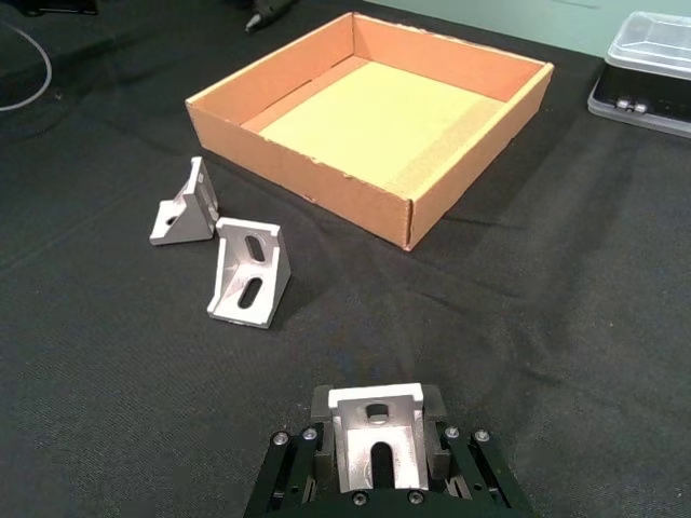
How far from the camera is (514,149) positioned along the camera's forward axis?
326mm

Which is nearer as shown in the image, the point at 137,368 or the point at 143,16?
the point at 137,368

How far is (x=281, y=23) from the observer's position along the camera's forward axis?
19.96 inches

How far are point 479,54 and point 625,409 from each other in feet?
0.96

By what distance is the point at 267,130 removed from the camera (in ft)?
1.16

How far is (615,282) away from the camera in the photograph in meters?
0.24

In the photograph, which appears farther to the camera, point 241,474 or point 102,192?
point 102,192

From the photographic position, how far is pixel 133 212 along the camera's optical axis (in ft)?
0.98

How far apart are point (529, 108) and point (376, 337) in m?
0.23

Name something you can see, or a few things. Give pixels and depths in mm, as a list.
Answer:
- box (301, 173): 279 mm

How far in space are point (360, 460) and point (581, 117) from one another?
0.34m

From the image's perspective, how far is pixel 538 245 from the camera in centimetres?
26.2

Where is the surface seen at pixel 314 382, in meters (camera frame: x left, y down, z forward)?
(0.015, 0.061, 0.210)

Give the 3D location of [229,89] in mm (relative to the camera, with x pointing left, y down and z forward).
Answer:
(91, -136, 336)

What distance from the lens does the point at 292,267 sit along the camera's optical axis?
0.848 ft

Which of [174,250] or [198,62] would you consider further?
[198,62]

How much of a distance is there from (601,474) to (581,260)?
122 mm

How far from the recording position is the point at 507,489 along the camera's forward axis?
0.12 metres
